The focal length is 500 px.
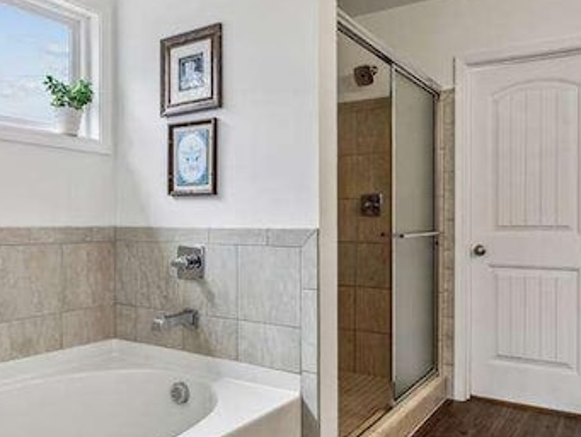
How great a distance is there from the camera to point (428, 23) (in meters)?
3.20

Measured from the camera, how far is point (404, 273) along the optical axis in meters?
2.65

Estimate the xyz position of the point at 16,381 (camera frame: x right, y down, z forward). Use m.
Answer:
(-1.05, 0.63, 1.90)

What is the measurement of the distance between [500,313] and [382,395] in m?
1.00

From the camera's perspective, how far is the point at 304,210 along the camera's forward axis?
182 cm

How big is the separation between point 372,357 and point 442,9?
7.10 ft

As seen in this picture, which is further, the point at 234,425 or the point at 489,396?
the point at 489,396

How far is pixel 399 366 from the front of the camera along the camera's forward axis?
102 inches

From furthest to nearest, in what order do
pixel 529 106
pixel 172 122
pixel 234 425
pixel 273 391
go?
pixel 529 106
pixel 172 122
pixel 273 391
pixel 234 425

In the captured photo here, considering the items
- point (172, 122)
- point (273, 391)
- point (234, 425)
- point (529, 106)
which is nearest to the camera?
point (234, 425)

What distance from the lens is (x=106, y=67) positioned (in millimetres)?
2387

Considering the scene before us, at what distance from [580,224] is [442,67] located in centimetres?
123

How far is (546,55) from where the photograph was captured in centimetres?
287

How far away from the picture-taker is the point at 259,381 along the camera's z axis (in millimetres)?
1895

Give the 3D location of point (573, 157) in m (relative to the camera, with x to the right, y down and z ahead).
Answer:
(1.57, -0.33, 2.79)

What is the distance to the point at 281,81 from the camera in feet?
6.11

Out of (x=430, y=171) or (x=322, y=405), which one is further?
(x=430, y=171)

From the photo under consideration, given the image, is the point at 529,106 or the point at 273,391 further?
the point at 529,106

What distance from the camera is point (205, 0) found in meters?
2.10

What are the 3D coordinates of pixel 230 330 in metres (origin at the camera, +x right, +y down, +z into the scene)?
(-0.24, 0.45, 1.98)

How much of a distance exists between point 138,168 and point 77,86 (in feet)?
1.45

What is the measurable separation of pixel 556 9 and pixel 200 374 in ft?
8.88

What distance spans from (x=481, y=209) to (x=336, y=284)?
1.54 meters
